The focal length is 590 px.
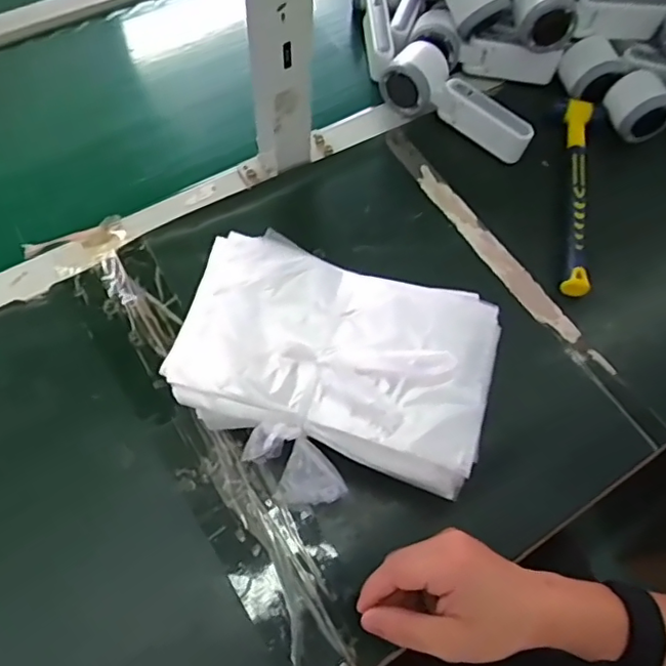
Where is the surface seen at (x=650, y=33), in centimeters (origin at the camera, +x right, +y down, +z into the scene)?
(34.0, -32.2, 63.4)

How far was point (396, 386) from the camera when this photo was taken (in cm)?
44.9

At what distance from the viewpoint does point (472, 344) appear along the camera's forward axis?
0.470m

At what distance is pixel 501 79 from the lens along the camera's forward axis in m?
0.658

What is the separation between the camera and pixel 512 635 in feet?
1.249

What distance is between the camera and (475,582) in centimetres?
38.2

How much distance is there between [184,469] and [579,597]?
11.83 inches

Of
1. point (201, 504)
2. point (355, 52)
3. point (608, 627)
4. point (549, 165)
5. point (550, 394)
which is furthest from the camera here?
point (355, 52)

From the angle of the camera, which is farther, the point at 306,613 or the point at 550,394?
the point at 550,394

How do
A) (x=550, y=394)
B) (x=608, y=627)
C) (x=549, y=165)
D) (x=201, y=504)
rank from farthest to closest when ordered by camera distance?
(x=549, y=165), (x=550, y=394), (x=201, y=504), (x=608, y=627)

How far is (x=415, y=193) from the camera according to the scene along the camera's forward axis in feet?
1.978

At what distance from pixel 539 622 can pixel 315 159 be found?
463 mm

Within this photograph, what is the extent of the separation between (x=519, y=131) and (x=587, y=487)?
34.9 cm

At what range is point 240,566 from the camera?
438mm

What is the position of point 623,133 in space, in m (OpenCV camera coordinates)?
(0.305, -0.209, 0.620)

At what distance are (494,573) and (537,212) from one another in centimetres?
34.9

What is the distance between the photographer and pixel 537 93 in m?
0.662

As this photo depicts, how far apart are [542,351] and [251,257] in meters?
0.276

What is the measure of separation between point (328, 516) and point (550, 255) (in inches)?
12.53

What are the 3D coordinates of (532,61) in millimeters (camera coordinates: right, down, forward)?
(216, -293, 639)

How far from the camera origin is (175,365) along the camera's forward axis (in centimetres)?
42.9

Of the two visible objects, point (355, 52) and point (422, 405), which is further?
point (355, 52)
